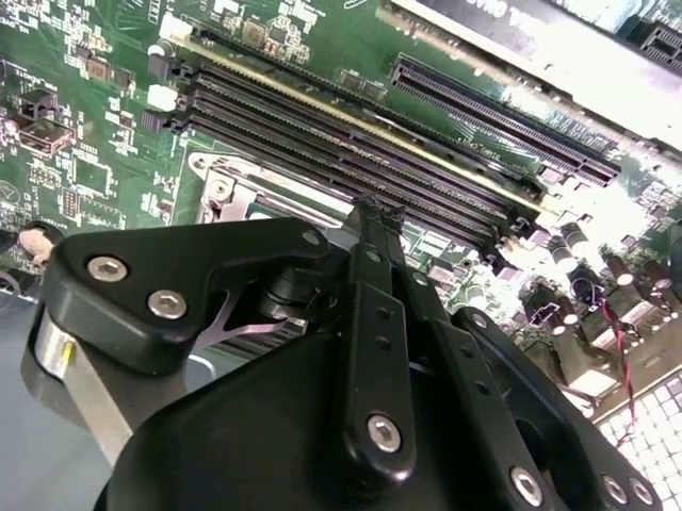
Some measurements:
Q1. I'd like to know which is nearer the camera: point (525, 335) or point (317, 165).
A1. Measured from the camera, the closer of point (525, 335) and point (317, 165) is point (317, 165).

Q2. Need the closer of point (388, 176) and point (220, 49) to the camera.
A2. Of point (220, 49) and point (388, 176), the one nearer the lens is point (220, 49).

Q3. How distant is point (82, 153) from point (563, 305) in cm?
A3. Measured point to point, point (563, 305) and point (82, 153) are 22.6cm apart.

